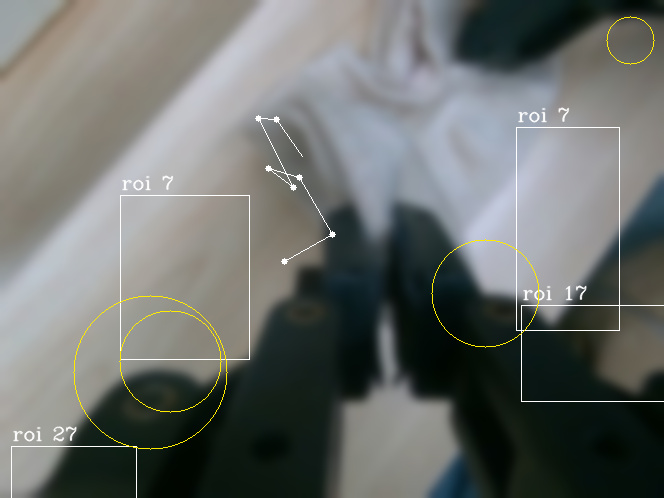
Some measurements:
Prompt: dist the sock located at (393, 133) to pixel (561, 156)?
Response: 9.6cm.

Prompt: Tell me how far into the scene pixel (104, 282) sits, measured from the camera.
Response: 15.7cm.

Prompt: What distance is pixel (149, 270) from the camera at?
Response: 15.9cm.

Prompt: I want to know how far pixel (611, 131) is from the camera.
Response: 18.7cm.

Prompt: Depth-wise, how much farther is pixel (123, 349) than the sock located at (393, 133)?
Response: 3.1cm.

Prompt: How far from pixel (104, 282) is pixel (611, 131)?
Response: 20.8cm.

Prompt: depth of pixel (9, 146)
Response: 15.2cm.

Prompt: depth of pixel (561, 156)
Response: 18.3cm.

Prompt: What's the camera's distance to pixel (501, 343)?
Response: 6.1cm.

